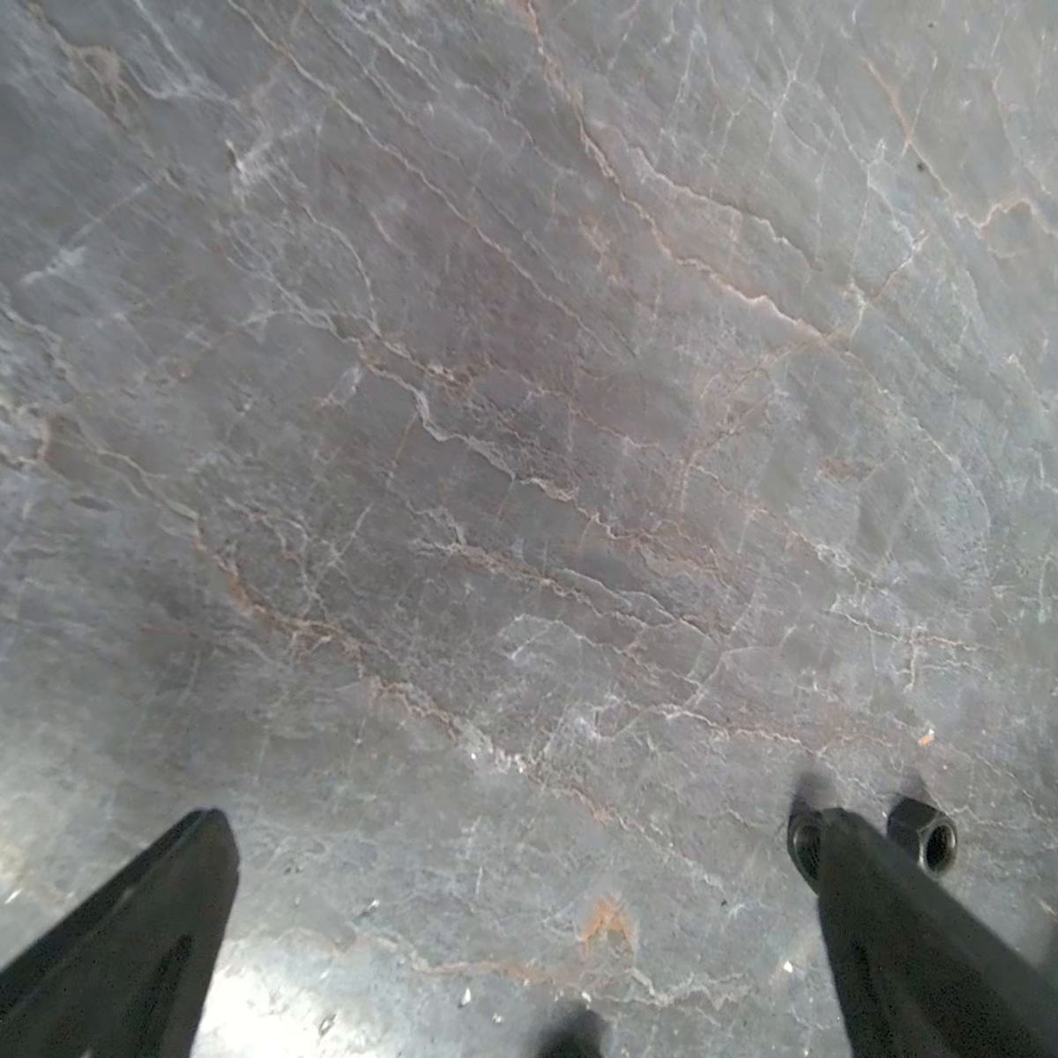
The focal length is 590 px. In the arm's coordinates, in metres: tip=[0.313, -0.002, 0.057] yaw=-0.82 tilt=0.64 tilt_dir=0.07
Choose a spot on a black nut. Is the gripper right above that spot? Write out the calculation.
Black nut: pixel (916, 824)
Where the gripper would land: (423, 746)
Error right in the image ≈ 0.169 m
Error up in the image ≈ -0.047 m
Image right, in the arm's axes = (cos(yaw), sin(yaw)) = (cos(-0.82), sin(-0.82)) = (0.682, -0.731)
Image up, in the arm's axes = (-sin(yaw), cos(yaw)) = (0.731, 0.682)
Move = error right × image right + error up × image up = 0.169 × (0.682, -0.731) + (-0.047) × (0.731, 0.682) = (0.081, -0.156) m
Goal = tip + move = (0.313, -0.002) + (0.081, -0.156) = (0.394, -0.158) m
Length of the move = √(0.081² + (-0.156)²) = 0.176 m
Lined up (within 0.02 m)? 0.176 ≥ 0.02, so no
